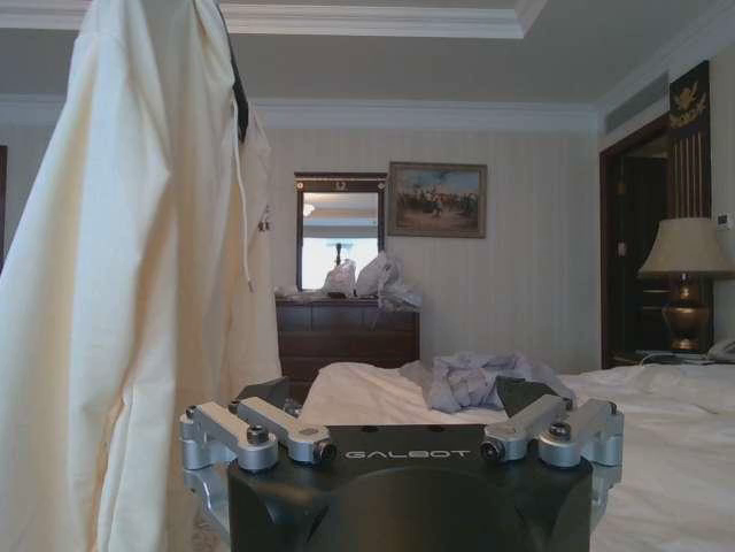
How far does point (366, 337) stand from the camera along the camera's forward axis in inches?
124.58

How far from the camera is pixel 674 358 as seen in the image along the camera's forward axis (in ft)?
7.38

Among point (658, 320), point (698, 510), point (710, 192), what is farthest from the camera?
point (658, 320)

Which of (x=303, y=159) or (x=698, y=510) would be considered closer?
(x=698, y=510)

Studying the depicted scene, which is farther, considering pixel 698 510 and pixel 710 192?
pixel 710 192

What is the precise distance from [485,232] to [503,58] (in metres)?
1.29

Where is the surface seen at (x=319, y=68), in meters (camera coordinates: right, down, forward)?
(-0.351, -1.491, 3.156)

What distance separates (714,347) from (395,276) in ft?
6.09

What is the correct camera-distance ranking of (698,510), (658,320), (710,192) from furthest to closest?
(658,320) > (710,192) > (698,510)

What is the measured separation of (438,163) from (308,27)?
146.9cm

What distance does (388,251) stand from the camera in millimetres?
3669

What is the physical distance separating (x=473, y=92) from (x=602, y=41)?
0.95 m

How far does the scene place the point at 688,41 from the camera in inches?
106.70

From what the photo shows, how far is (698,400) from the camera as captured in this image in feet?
4.02

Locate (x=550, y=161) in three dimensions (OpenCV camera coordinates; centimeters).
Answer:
(149.4, -99.3, 373.3)

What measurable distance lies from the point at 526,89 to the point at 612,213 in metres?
1.20

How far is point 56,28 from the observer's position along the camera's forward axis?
2678 millimetres

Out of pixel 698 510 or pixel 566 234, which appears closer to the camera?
pixel 698 510

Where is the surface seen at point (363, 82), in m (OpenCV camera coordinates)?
(-0.048, -1.478, 3.349)

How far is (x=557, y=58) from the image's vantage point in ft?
9.85

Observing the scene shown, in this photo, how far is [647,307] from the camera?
3514mm

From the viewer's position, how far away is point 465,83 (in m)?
3.37

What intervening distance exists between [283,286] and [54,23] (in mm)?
2180
